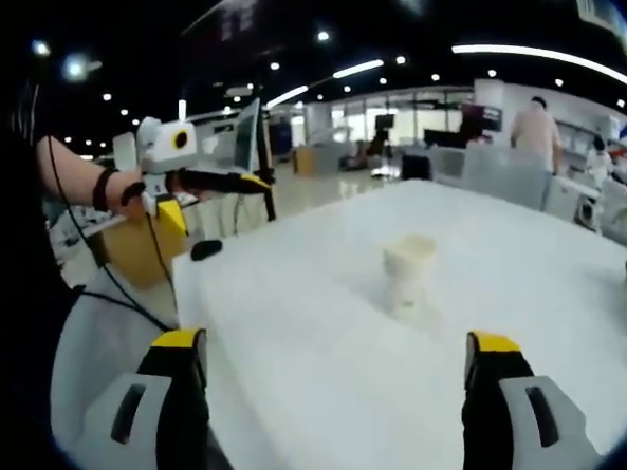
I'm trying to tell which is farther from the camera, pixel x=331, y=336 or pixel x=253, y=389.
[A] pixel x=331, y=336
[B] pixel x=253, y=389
A
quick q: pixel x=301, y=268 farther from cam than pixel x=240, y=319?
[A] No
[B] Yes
B
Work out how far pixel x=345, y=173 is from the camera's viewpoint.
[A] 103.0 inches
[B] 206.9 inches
B
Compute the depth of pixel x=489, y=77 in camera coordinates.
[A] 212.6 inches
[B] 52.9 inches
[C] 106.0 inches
C
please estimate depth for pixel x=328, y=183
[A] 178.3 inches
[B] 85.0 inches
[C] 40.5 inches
A
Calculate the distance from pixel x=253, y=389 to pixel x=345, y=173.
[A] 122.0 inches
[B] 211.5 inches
B
